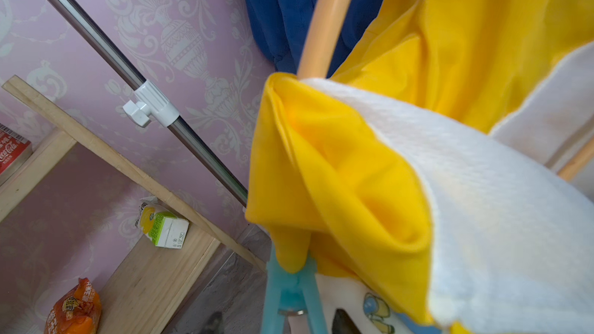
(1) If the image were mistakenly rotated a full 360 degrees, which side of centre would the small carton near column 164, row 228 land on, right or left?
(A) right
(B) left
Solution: B
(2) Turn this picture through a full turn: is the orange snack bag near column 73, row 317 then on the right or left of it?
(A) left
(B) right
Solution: A
